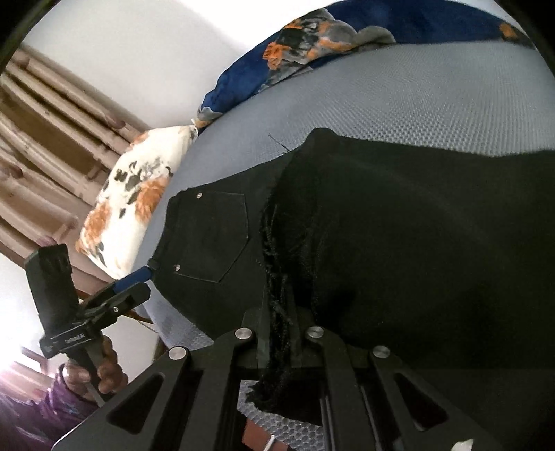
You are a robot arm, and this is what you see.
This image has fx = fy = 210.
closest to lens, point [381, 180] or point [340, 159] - point [381, 180]
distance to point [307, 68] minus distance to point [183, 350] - 29.9 cm
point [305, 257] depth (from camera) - 14.9 cm
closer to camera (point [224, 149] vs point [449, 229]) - point [449, 229]
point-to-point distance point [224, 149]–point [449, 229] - 43.3 cm
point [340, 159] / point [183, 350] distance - 17.5 cm
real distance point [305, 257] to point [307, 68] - 44.9 cm
